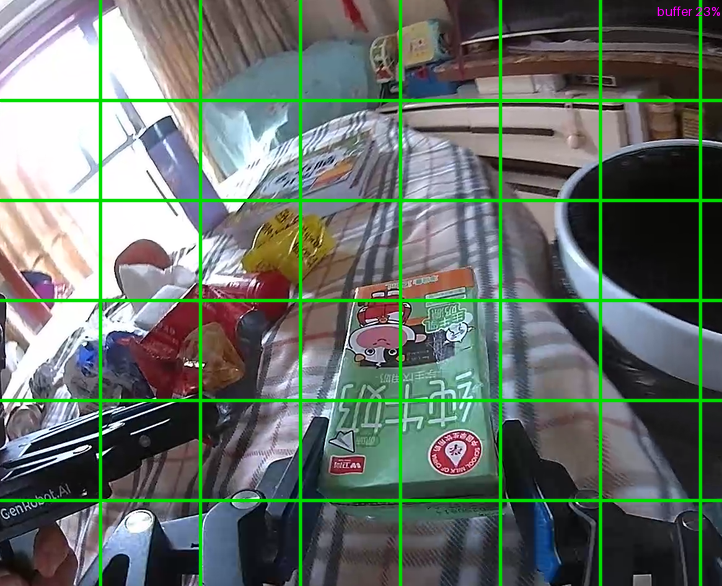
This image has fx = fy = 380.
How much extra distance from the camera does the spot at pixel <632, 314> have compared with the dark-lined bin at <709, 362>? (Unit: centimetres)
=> It's 3 centimeters deeper.
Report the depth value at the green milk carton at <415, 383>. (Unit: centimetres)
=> Somewhere near 9 centimeters.
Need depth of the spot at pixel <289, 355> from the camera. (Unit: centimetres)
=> 23 centimeters.
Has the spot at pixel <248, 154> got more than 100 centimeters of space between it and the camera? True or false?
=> true
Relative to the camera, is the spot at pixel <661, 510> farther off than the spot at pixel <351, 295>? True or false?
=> false
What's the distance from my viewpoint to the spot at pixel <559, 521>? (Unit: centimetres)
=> 6 centimeters.
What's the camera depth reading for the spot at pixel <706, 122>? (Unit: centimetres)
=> Estimated at 64 centimeters.
